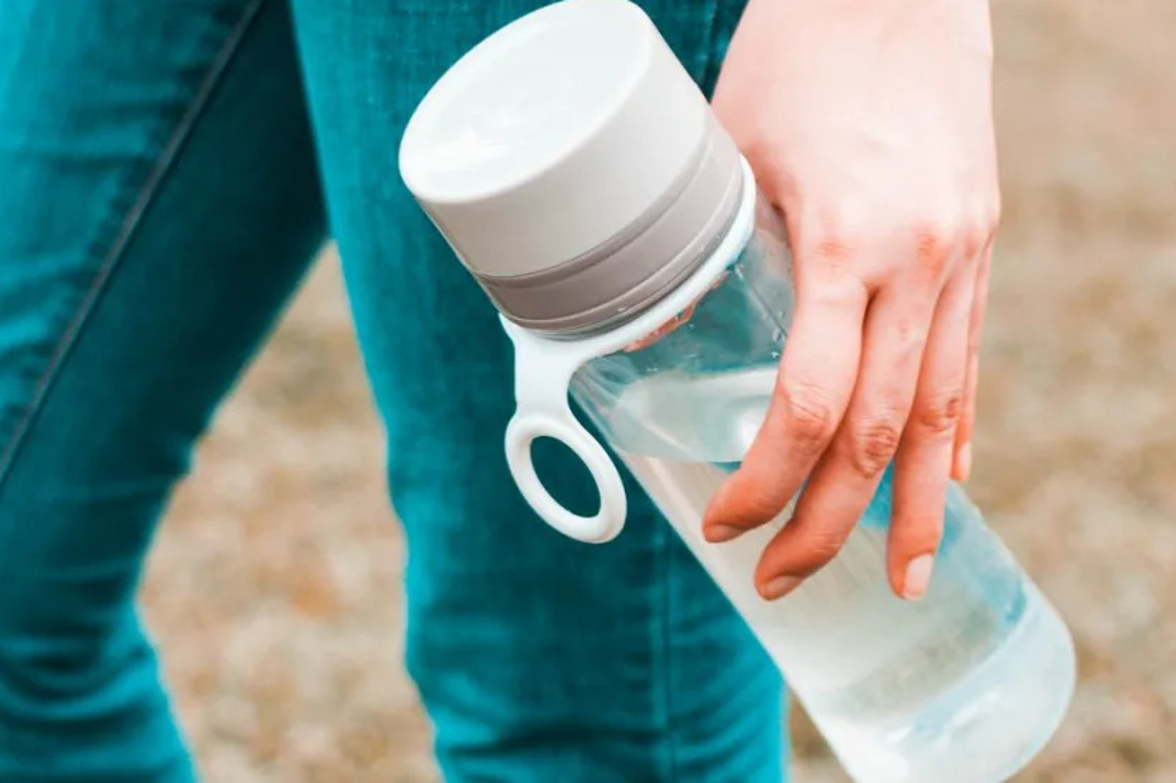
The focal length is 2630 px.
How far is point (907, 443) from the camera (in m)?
0.63
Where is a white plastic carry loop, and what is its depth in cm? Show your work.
Location: (560, 368)
Endpoints: (526, 499), (744, 164)
Size in pixels = sqrt((744 - 526)**2 + (499 - 164)**2) = 400 px
True size ~ 9.5 cm
Depth = focal length * true size / size in pixels = 2630 * 9.5 / 400 = 62.5 cm
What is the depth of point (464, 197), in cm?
59.2
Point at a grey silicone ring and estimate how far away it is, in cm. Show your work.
Location: (632, 252)
Endpoints: (523, 326), (741, 176)
Size in pixels = sqrt((741 - 523)**2 + (326 - 176)**2) = 265 px
True size ~ 6.1 cm
Depth = focal length * true size / size in pixels = 2630 * 6.1 / 265 = 60.5 cm
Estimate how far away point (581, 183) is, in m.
0.59
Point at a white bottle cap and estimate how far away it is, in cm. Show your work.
Location: (573, 164)
Endpoints: (485, 41), (665, 290)
Size in pixels = sqrt((665 - 485)**2 + (290 - 41)**2) = 307 px
True size ~ 7.0 cm
Depth = focal length * true size / size in pixels = 2630 * 7.0 / 307 = 60.0 cm
